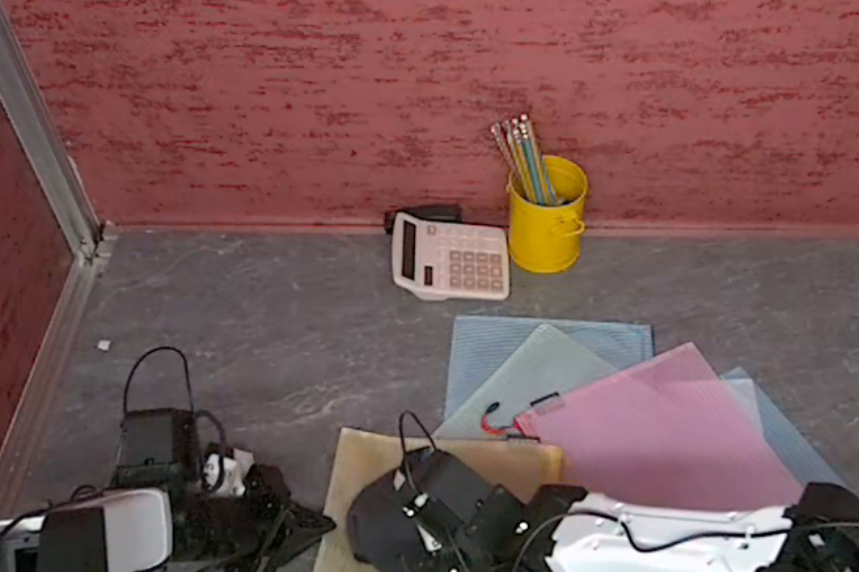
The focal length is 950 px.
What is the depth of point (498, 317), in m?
1.15
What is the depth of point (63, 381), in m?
1.10
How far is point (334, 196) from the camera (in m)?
1.23
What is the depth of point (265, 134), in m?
1.14
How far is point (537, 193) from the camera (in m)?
1.14
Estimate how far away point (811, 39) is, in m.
1.04
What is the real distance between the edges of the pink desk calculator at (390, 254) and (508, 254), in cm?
15.0
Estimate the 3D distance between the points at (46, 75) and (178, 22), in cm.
18.4
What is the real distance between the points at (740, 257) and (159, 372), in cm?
72.9
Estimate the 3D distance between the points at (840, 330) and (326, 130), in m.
0.66
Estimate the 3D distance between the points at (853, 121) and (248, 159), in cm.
73.3
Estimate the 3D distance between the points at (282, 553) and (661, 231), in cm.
66.6
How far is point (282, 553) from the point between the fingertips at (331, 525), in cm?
8.3
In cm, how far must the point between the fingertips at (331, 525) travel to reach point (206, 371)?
27.0
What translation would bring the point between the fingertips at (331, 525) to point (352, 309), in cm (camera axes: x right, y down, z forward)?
-1.2, -21.8, 21.4
